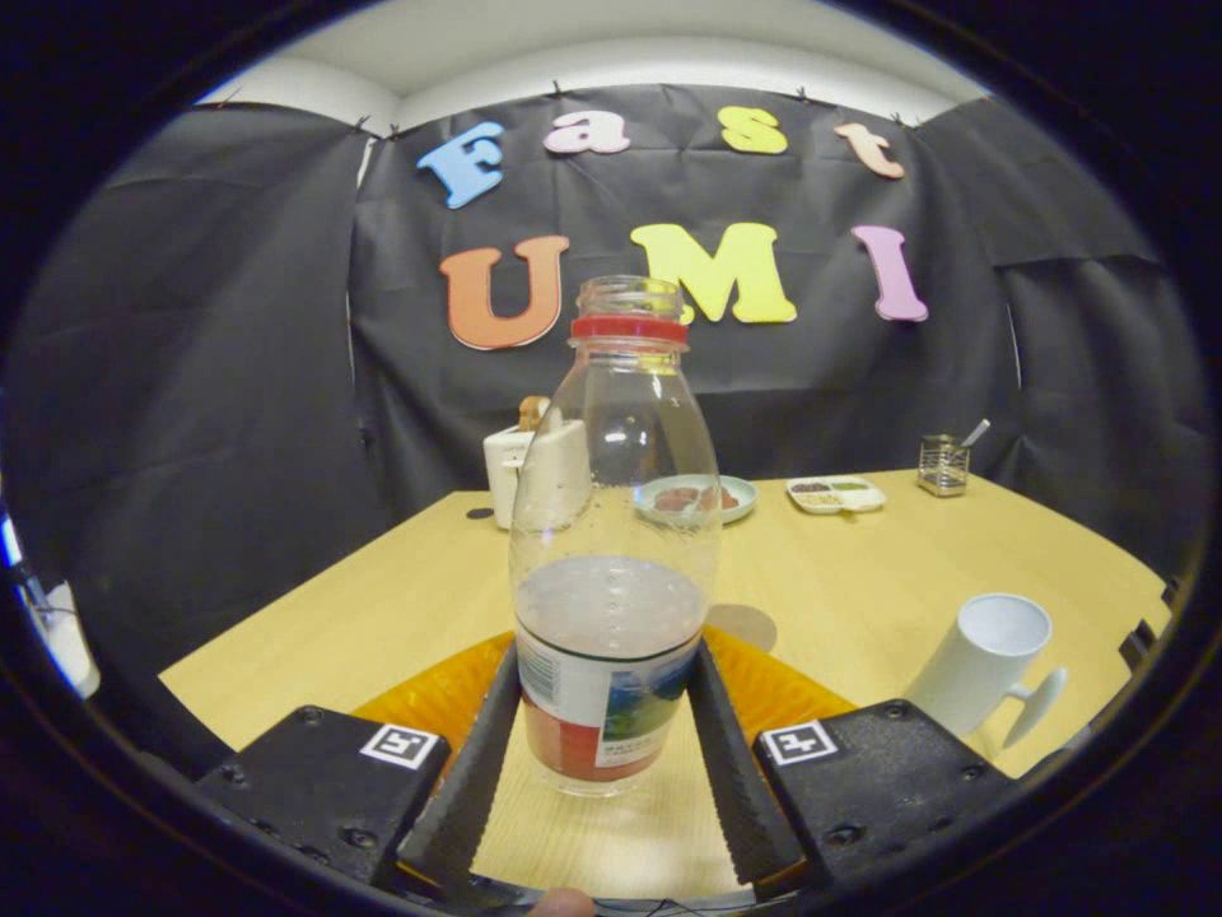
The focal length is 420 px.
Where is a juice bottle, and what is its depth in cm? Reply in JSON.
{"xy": [609, 561], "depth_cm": 9.9}
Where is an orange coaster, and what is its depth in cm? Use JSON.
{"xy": [424, 701], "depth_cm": 9.4}
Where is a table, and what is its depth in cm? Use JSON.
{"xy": [857, 573], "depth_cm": 36.5}
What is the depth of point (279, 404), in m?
0.707
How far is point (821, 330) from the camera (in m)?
0.780
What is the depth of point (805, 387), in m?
0.799
